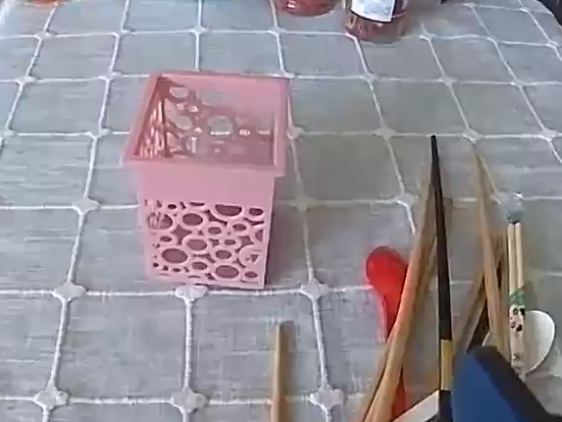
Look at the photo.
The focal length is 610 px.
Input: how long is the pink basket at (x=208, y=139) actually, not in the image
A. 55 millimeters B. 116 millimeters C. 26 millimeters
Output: B
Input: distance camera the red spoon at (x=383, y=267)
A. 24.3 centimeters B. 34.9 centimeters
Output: B
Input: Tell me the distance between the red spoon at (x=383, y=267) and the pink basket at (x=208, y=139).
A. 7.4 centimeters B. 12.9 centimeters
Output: B
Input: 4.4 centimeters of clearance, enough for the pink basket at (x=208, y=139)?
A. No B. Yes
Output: A
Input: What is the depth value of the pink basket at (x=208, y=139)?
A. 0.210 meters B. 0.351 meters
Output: B
